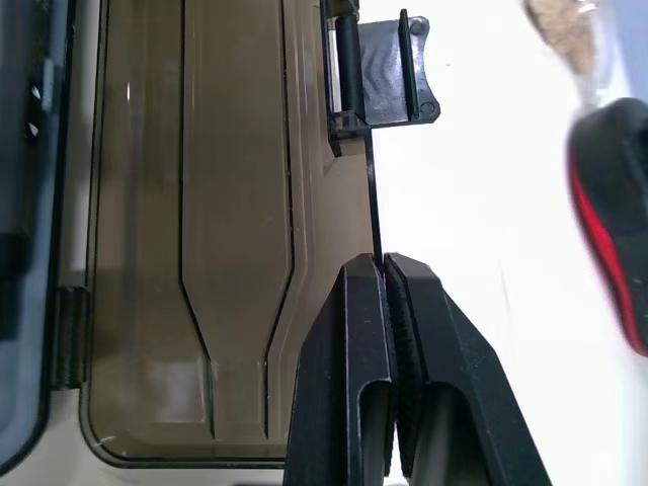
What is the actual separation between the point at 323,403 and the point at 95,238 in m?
0.11

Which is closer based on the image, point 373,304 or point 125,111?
point 373,304

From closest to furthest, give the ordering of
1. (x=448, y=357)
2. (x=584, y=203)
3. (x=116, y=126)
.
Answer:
1. (x=448, y=357)
2. (x=116, y=126)
3. (x=584, y=203)

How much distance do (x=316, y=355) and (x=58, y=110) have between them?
0.12m

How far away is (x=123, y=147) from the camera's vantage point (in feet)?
0.45

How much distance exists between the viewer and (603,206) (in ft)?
0.87

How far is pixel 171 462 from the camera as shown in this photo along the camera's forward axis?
12.5 cm

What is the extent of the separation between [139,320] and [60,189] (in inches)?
1.93

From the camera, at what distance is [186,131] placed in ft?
0.48

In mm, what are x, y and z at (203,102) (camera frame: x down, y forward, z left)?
(-53, 150, 44)

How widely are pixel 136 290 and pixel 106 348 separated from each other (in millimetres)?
20

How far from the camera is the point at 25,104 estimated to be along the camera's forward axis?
0.398 ft

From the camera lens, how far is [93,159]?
13.4 cm

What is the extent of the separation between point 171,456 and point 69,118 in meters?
0.12

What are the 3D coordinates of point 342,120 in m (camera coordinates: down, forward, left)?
(-0.031, 0.101, -0.006)

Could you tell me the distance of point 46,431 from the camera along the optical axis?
115mm

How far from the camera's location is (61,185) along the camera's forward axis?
127 mm

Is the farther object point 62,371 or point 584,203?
point 584,203

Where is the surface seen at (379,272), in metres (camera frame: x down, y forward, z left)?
(0.007, 0.085, -0.013)

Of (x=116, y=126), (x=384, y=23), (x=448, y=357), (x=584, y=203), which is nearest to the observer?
(x=448, y=357)

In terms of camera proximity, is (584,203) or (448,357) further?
(584,203)

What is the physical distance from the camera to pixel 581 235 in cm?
28.5

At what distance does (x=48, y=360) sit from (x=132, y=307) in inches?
1.08
